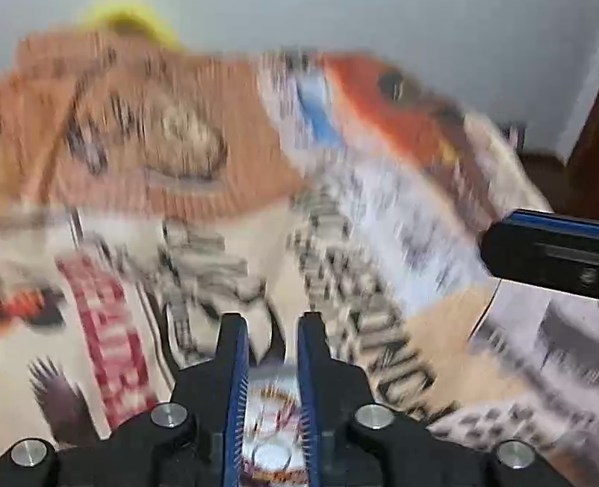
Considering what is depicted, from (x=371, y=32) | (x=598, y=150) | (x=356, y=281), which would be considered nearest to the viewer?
(x=356, y=281)

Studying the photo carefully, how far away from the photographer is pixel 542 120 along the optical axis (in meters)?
1.947

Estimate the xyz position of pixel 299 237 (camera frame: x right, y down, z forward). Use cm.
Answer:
(0.0, -0.5, 39.9)

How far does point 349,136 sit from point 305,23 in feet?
2.768

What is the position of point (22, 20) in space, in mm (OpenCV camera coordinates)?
(-813, -646, 1050)

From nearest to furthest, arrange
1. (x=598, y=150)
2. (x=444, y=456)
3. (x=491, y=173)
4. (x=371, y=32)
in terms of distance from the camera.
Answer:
1. (x=444, y=456)
2. (x=491, y=173)
3. (x=371, y=32)
4. (x=598, y=150)

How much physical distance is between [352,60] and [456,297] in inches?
22.70

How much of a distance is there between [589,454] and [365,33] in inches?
57.45

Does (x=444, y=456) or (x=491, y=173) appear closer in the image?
(x=444, y=456)

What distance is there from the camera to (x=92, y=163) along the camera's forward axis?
45.8 cm

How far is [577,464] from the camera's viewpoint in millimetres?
236

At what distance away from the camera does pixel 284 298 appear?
339 mm

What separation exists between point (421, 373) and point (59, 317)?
25.1 centimetres

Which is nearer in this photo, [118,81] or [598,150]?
[118,81]

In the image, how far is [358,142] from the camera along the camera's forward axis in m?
0.688

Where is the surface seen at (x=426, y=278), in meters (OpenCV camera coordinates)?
(0.107, 0.031, 0.379)

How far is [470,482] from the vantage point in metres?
0.068

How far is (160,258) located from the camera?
40.5 centimetres

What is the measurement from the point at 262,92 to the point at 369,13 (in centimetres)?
88.0

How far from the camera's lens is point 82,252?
42.0cm

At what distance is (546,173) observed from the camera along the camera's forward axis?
80.44 inches

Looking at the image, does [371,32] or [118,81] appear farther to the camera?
[371,32]

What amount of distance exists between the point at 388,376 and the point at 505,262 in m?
0.199
